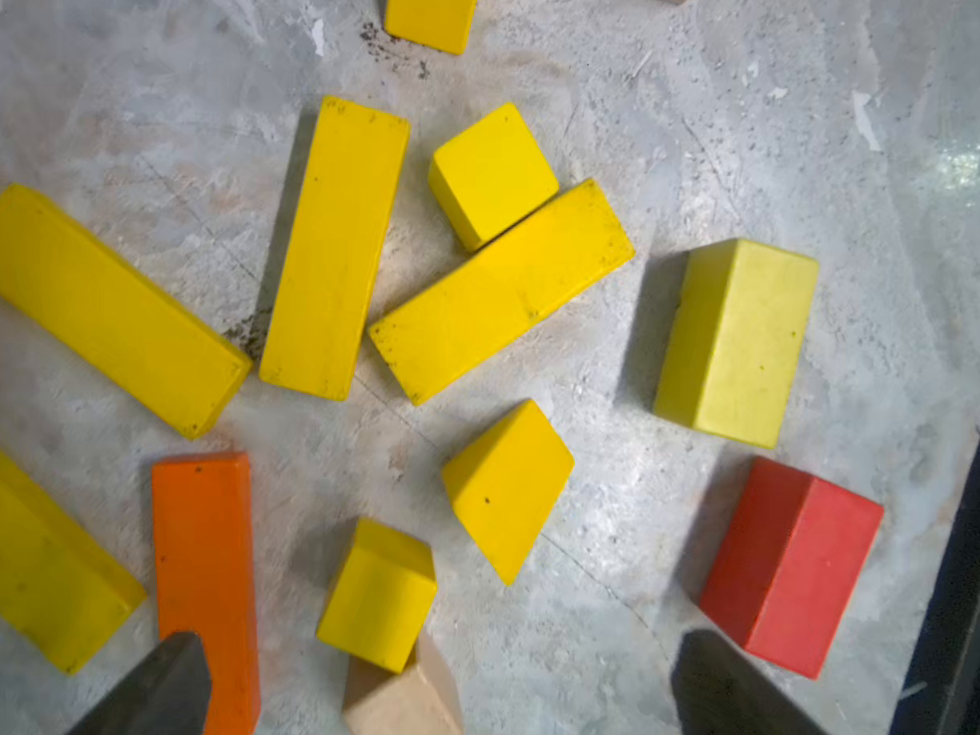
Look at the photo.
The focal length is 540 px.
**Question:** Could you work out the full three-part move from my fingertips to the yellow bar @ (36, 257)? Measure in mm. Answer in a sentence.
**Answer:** The arm brings its fingertips to the yellow bar @ (36, 257) by translating the gripper 128 mm to the left, 34 mm up and 101 mm forward.

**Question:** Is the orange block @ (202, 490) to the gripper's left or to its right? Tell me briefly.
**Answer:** The orange block is positioned to the gripper's left.

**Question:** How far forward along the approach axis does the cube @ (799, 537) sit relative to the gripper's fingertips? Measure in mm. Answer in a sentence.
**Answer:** The gripper's remaining advance to be level with the cube @ (799, 537) is 67 mm.

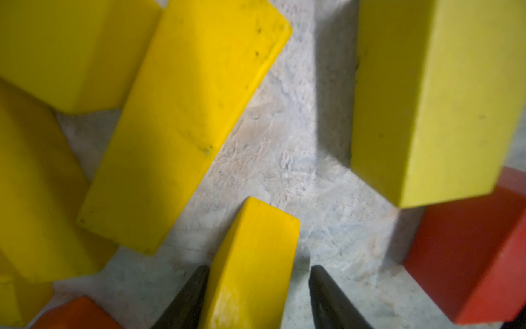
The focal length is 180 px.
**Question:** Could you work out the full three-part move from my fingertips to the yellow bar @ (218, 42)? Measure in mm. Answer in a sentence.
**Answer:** The arm brings its fingertips to the yellow bar @ (218, 42) by translating the gripper 12 mm to the left, 94 mm up and 0 mm back.

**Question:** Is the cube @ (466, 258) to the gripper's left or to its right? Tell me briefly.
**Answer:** The cube @ (466, 258) is positioned to the gripper's right.

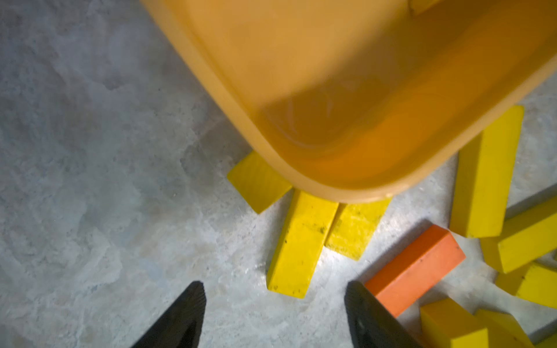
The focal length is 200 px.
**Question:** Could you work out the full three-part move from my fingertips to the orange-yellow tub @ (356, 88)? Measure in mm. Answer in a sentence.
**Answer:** The arm brings its fingertips to the orange-yellow tub by translating the gripper 56 mm to the right, 78 mm up and 82 mm forward.

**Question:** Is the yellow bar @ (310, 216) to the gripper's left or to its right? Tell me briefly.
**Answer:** The yellow bar @ (310, 216) is positioned to the gripper's right.

